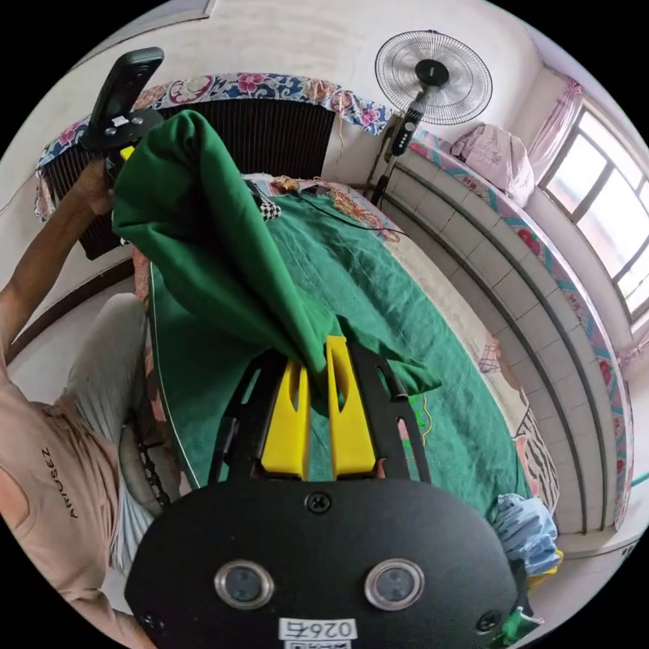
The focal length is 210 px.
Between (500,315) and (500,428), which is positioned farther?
(500,315)

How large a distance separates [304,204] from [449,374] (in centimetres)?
100.9

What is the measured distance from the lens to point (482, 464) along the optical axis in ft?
1.59

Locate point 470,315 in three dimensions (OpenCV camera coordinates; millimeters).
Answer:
(702, -57, 872)

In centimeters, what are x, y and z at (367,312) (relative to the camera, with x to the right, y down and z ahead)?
(14.7, -4.3, 71.8)

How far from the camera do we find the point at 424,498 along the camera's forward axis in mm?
39

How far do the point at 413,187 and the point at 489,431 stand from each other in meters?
1.71

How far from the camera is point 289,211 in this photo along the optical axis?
95.2 centimetres

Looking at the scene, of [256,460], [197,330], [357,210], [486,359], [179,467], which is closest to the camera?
[256,460]

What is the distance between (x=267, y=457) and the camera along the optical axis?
5.8 centimetres

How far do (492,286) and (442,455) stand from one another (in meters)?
1.31

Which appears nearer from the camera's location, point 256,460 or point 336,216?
point 256,460

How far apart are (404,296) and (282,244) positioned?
1.695 feet

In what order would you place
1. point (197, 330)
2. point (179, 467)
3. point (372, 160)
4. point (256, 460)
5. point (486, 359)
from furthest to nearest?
point (372, 160) → point (486, 359) → point (197, 330) → point (179, 467) → point (256, 460)

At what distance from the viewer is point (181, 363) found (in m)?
0.47

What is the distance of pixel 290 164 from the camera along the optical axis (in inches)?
44.10

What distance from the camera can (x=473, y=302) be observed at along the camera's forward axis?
1.38 meters

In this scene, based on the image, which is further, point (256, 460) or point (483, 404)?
point (483, 404)

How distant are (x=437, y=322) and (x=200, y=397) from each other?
817mm

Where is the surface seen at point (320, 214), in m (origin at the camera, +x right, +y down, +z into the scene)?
(-0.019, -0.539, 0.961)

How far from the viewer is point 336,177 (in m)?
1.43

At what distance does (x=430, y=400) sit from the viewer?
579 mm

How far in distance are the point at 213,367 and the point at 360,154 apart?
5.986ft
